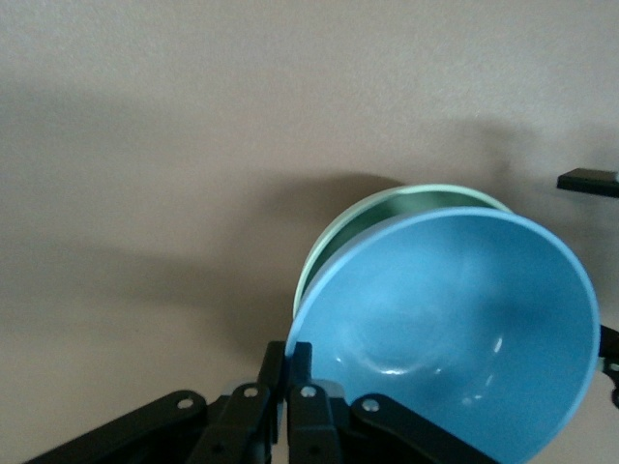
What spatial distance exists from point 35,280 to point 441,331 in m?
0.233

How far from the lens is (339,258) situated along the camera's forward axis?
0.140 metres

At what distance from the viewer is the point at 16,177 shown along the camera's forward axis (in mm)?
201

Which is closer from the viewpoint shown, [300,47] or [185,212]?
[300,47]

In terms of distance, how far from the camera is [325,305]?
0.179 m

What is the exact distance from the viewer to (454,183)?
0.747 ft

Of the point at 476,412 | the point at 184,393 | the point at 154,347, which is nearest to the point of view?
the point at 184,393

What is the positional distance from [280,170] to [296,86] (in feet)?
0.151

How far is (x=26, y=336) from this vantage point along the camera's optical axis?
229 millimetres

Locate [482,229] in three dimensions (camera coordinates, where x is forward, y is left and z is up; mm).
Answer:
(164, -74, 3)

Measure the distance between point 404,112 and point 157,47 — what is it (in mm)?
136

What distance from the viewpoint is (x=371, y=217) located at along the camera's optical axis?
192 millimetres

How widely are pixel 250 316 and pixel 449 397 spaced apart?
0.125 meters

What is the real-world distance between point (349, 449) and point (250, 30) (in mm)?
192

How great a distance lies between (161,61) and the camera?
191 mm

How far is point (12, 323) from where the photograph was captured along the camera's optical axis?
0.741 feet

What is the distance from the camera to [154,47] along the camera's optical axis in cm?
18.9

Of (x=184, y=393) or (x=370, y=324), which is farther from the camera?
(x=370, y=324)

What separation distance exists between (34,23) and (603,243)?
353 millimetres

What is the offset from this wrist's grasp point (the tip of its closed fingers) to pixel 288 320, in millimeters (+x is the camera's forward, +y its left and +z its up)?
(79, 5, 8)

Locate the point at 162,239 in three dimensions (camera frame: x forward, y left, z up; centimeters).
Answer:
(22.0, 8.8, -0.2)

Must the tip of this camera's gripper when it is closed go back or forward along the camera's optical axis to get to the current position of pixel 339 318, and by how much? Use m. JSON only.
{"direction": "forward", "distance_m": 0.022}

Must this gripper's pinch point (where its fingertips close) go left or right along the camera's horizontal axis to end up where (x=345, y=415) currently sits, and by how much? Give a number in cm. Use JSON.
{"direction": "right", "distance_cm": 2.0}

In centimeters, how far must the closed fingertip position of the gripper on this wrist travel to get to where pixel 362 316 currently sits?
4.9

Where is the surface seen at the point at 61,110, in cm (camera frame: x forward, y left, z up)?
(19.3, 13.1, 6.5)

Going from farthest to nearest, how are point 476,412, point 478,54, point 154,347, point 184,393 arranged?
point 154,347 → point 478,54 → point 476,412 → point 184,393

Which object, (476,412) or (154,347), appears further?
(154,347)
